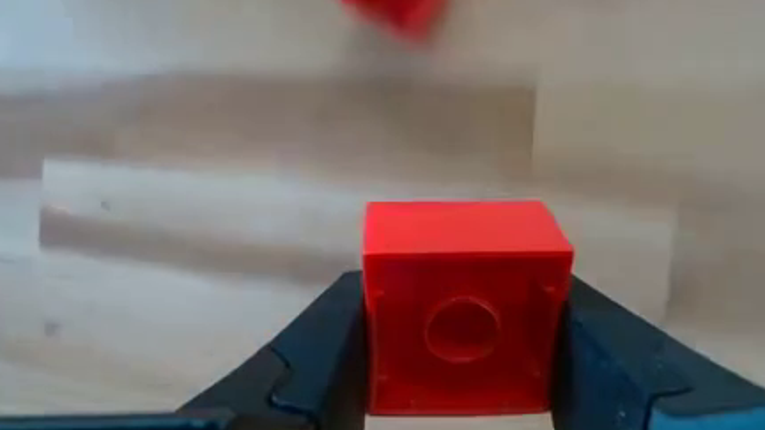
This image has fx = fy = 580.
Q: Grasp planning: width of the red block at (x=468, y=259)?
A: approx. 2.9 cm
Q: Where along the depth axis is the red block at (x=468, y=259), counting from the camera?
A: approx. 8.5 cm
